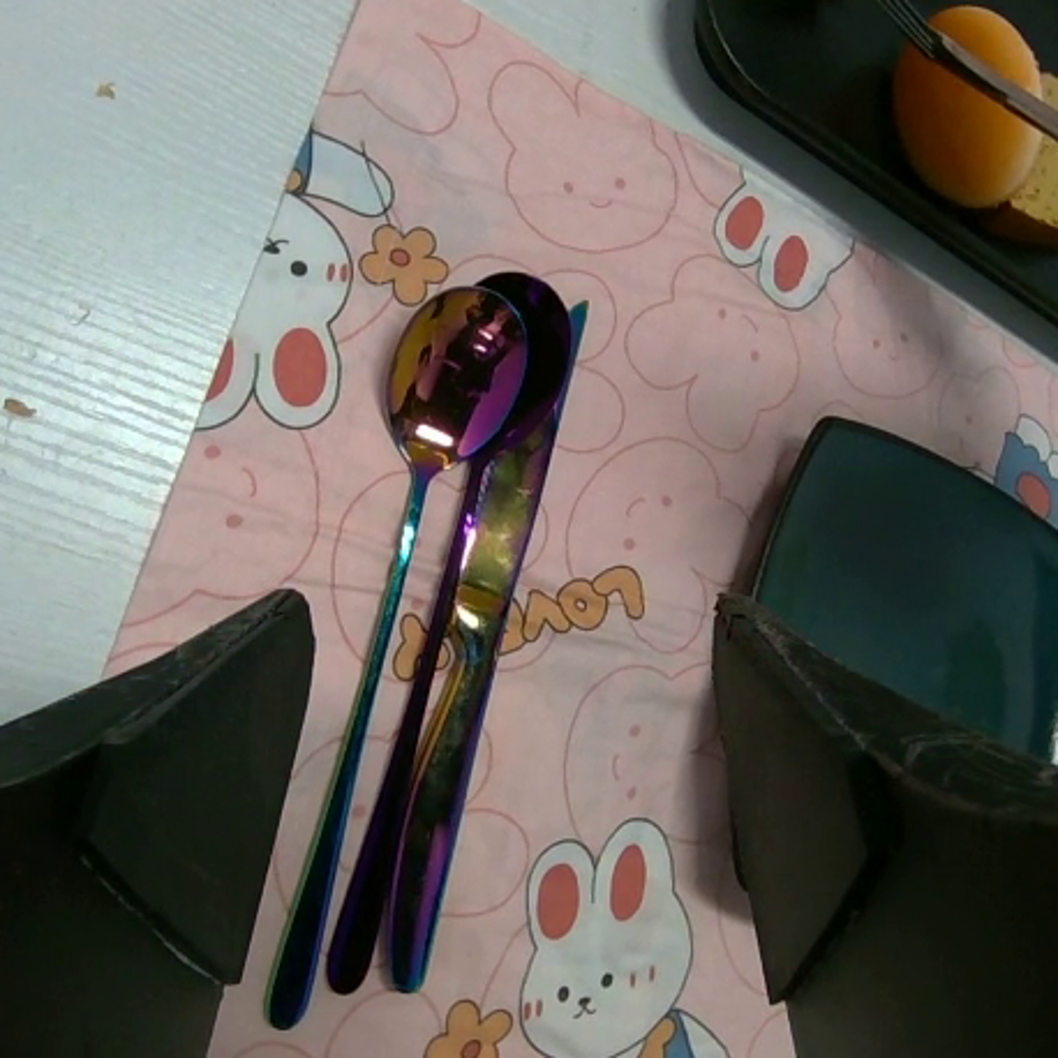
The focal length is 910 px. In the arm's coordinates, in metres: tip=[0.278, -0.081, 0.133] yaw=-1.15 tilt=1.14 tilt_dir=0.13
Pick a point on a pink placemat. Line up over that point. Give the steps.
Pink placemat: at (629, 527)
Where the gripper would land: (299, 634)
Gap right in the picture ~ 0.108 m
Gap up in the picture ~ 0.038 m
Picture right, in the arm's axes = (cos(yaw), sin(yaw)) = (cos(-1.15), sin(-1.15)) = (0.408, -0.913)
Picture up, in the arm's axes = (-sin(yaw), cos(yaw)) = (0.913, 0.408)
Move = gap right * picture right + gap up * picture up = 0.108 * (0.408, -0.913) + 0.038 * (0.913, 0.408) = (0.079, -0.083) m
New position = tip + move = (0.278, -0.081) + (0.079, -0.083) = (0.357, -0.164) m
Distance to move = sqrt(0.079**2 + (-0.083)**2) = 0.115 m
Lined up before the move (within 0.02 m)? 0.115 >= 0.02, so no
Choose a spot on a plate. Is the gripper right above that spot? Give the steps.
Plate: at (837, 548)
Where the gripper would land: (299, 634)
Gap right in the picture ~ 0.188 m
Gap up in the picture ~ 0.034 m
Picture right, in the arm's axes = (cos(yaw), sin(yaw)) = (cos(-1.15), sin(-1.15)) = (0.408, -0.913)
Picture up, in the arm's axes = (-sin(yaw), cos(yaw)) = (0.913, 0.408)
Move = gap right * picture right + gap up * picture up = 0.188 * (0.408, -0.913) + 0.034 * (0.913, 0.408) = (0.108, -0.158) m
New position = tip + move = (0.278, -0.081) + (0.108, -0.158) = (0.386, -0.239) m
Distance to move = sqrt(0.108**2 + (-0.158)**2) = 0.191 m
Lined up (within 0.02 m)? 0.191 >= 0.02, so no
